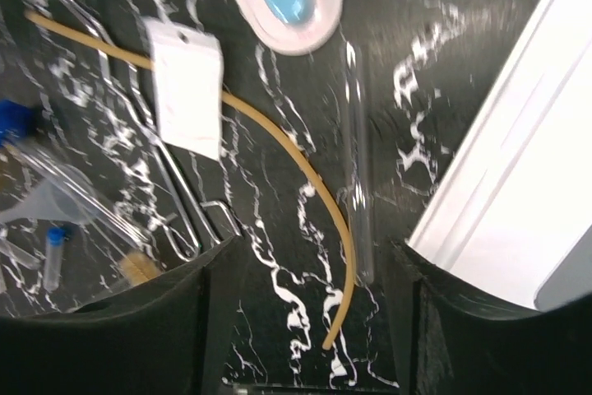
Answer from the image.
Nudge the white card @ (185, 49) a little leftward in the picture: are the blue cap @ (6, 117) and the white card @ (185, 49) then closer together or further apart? closer together
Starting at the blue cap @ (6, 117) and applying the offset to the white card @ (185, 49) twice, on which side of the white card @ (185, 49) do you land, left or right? right
